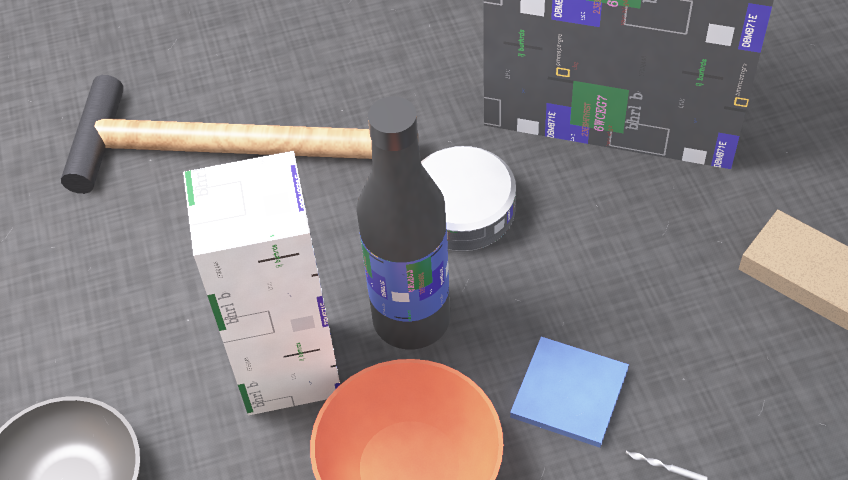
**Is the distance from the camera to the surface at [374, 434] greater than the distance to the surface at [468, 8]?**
no

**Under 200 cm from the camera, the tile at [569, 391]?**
yes

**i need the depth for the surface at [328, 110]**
about 106.8 cm

